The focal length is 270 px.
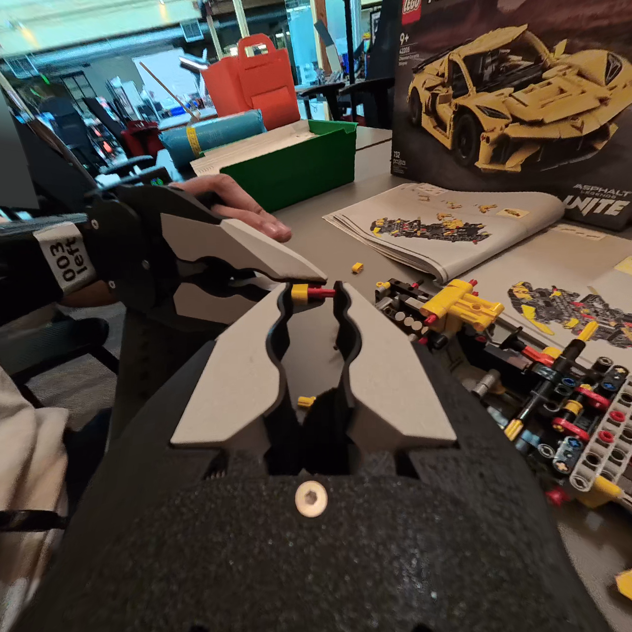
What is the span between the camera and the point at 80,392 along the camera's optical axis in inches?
48.15

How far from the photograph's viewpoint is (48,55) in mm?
4214

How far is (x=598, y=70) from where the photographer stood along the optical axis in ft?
0.85

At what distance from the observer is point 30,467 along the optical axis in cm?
22.0

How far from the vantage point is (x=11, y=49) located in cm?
399.2

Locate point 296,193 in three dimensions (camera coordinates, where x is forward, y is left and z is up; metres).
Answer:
(0.530, 0.040, 0.246)

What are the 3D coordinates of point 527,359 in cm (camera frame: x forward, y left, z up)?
(18.3, -14.6, -3.0)

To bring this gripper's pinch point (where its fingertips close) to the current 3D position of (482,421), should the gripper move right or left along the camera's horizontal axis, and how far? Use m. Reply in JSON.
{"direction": "right", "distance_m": 0.043}

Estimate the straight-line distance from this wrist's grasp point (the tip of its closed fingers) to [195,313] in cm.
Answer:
8.2

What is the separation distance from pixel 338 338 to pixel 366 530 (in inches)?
2.86

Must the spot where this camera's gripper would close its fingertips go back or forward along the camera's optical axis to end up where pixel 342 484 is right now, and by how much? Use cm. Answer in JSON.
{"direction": "back", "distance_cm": 10.1}

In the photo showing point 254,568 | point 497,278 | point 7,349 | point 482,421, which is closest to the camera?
point 254,568

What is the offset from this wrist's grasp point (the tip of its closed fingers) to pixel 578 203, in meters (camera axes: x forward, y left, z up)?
(0.164, -0.313, 0.119)

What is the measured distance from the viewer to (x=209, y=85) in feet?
4.23

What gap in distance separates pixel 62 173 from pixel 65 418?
1.33 metres

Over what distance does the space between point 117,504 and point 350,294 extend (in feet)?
0.33

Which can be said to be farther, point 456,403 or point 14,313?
point 14,313

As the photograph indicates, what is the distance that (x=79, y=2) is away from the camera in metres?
4.02

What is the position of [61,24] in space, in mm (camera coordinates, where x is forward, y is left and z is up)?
(4051, 3895, 4458)

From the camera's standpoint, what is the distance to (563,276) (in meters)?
0.26

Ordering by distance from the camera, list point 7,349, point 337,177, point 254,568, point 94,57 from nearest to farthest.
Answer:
point 254,568
point 7,349
point 337,177
point 94,57

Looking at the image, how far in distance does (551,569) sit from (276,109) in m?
1.53

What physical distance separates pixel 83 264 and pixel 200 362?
155 millimetres

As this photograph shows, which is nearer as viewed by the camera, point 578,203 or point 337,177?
point 578,203

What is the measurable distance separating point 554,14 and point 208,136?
0.96 meters

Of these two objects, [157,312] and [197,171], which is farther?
[197,171]

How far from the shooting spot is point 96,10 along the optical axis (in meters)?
4.20
